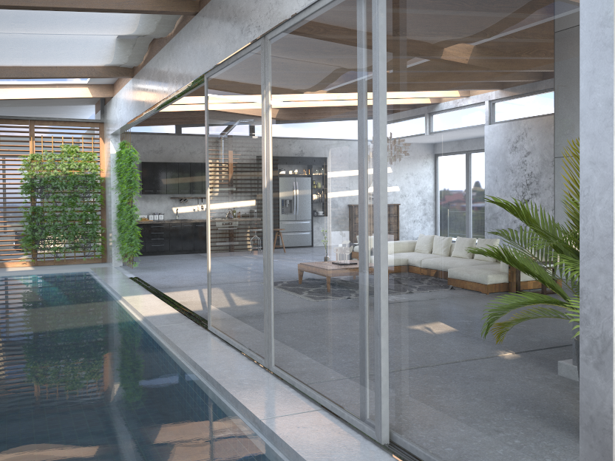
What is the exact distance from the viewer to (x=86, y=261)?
47.5 feet

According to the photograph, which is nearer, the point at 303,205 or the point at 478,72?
the point at 478,72

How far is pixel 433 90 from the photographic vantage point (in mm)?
3331

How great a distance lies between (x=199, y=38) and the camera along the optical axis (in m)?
7.08

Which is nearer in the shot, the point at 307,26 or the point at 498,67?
the point at 498,67

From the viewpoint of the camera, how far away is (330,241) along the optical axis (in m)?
4.31

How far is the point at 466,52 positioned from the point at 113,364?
432cm

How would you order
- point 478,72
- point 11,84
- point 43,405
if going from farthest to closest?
point 11,84 → point 43,405 → point 478,72

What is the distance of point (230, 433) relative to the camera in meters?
4.19

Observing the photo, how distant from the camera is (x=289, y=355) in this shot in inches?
198

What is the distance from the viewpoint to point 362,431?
3960 millimetres

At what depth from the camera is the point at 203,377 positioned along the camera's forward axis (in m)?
5.49

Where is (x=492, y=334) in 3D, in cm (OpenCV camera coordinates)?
(84, 47, 298)

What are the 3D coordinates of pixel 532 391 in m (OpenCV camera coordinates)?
(0.95, 0.68, 2.76)

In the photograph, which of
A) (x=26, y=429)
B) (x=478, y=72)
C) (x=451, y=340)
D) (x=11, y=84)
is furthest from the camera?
(x=11, y=84)

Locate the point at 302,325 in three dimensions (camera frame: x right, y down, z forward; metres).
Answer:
(-0.03, 0.69, 4.77)

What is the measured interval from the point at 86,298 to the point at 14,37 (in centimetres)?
378

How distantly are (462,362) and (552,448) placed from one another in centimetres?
63

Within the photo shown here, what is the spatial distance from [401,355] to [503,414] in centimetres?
85

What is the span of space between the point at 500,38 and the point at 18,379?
468 cm

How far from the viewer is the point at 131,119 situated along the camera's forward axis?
36.6 feet

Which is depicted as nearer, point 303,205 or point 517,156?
point 517,156

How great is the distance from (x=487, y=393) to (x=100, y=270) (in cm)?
1125
